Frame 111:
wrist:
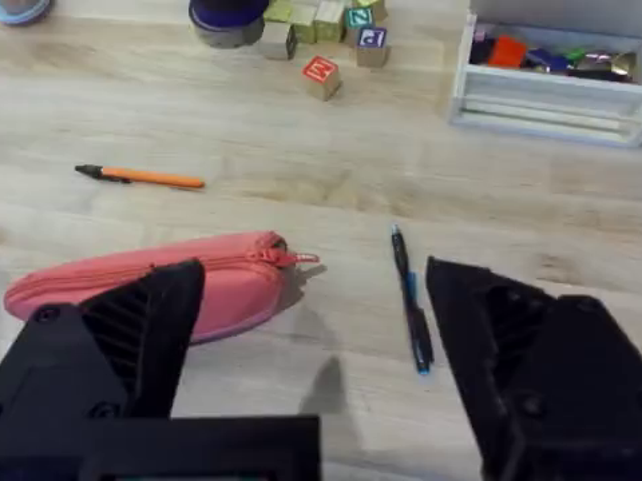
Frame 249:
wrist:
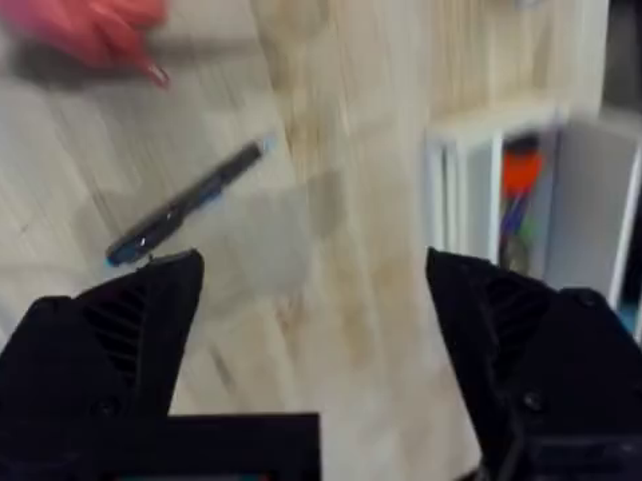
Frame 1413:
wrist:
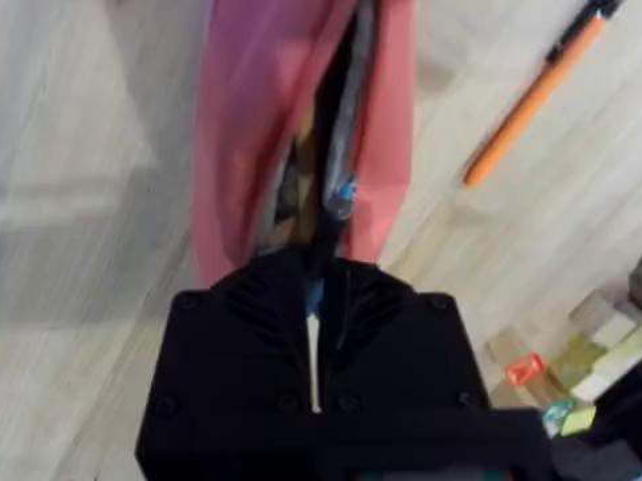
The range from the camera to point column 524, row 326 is 16 in.
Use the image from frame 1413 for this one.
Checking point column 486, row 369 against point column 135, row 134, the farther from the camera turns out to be point column 486, row 369.
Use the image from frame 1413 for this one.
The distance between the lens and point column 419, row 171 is 12 in.
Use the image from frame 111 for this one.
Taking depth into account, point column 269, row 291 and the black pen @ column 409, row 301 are 5 in apart.
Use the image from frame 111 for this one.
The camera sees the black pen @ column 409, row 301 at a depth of 17 in.
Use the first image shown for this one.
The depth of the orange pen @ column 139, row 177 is 20 in.
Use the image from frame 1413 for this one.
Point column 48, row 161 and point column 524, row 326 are 15 in apart.
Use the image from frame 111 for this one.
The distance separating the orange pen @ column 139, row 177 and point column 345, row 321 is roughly 10 in.
